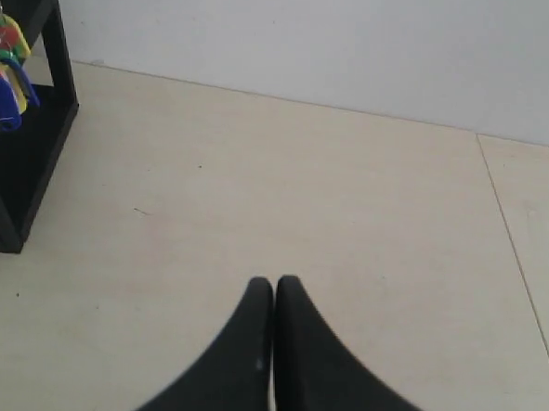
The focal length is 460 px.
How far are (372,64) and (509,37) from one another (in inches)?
7.01

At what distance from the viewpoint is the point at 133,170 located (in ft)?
1.891

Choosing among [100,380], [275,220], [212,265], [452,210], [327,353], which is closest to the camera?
[327,353]

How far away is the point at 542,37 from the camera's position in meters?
0.594

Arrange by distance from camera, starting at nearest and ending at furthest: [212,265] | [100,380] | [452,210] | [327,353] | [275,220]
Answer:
1. [327,353]
2. [100,380]
3. [212,265]
4. [275,220]
5. [452,210]

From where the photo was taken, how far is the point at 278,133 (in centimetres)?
66.3

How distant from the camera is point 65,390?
42.3cm

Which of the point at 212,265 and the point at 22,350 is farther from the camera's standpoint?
the point at 212,265

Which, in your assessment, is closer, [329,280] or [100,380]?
[100,380]

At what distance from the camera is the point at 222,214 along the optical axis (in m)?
0.562

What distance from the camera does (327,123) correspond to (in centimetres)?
69.5

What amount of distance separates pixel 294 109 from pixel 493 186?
32.0cm

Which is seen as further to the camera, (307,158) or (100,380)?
(307,158)

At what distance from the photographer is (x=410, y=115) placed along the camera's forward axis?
0.718 metres

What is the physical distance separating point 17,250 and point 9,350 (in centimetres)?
10.2

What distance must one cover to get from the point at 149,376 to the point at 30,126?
1.100ft

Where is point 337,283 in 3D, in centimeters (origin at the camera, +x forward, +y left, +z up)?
(53.7, -7.4, -9.1)

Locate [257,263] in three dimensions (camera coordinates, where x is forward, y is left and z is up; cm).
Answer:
(53.3, 1.9, -6.7)

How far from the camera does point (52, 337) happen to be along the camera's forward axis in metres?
0.446

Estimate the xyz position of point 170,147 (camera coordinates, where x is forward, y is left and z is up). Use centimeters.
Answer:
(60.8, 13.8, 7.7)

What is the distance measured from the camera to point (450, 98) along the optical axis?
0.687 meters

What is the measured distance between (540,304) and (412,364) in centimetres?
20.2

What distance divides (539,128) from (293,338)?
77.8cm
